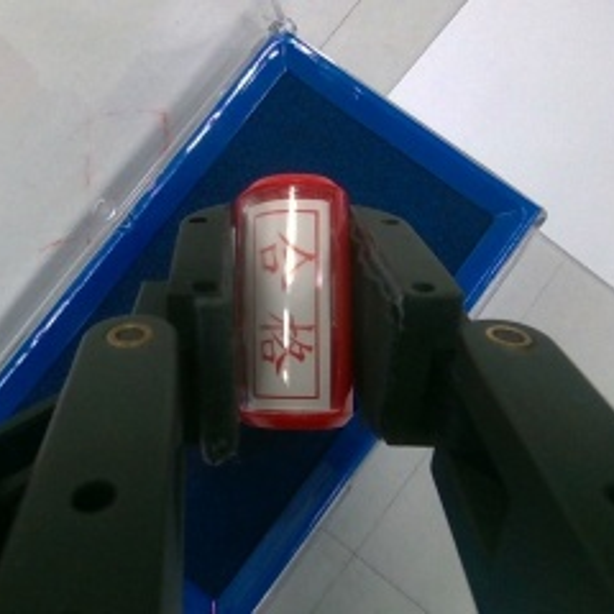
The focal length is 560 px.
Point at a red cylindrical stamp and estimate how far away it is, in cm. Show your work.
Location: (290, 216)
Edge pixels: (290, 175), (295, 428)
Span in pixels = √((295 - 290)² + (428 - 175)²) = 253 px
True span ≈ 4.7 cm
Depth = focal length × true span / span in pixels = 560 × 4.7 / 253 = 10.4 cm
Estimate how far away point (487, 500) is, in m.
0.073
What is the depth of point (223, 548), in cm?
13.1
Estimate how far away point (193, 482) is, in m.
0.133
